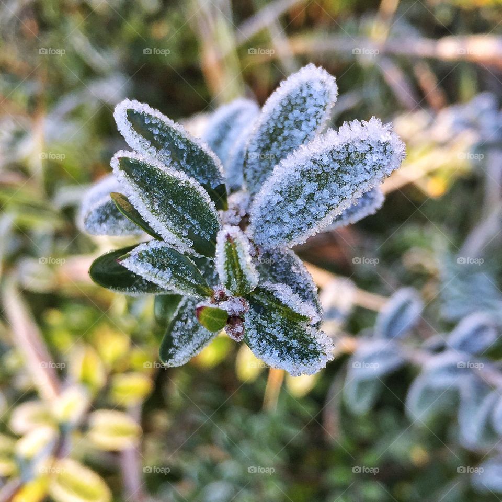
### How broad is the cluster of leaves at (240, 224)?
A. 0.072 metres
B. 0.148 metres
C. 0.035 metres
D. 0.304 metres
C

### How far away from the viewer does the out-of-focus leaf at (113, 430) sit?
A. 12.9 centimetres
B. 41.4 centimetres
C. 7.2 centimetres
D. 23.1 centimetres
A

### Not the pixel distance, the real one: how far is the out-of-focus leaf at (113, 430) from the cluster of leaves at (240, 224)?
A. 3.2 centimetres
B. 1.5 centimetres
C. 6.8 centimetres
C

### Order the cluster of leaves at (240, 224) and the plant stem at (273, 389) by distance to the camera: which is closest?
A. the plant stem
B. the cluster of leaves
B

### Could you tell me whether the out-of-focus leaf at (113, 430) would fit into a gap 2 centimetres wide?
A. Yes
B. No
A

